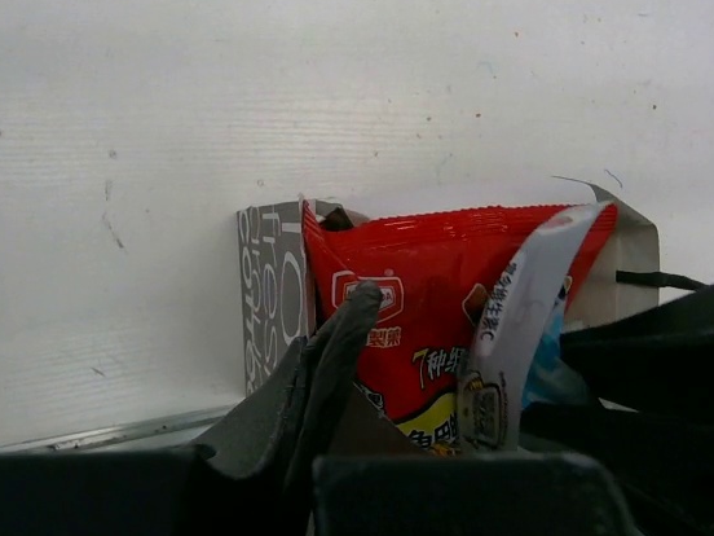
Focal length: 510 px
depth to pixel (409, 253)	5.1 inches
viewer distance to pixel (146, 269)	12.4 inches
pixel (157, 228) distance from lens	12.5 inches
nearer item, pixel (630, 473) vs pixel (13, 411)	Pixel (630, 473)
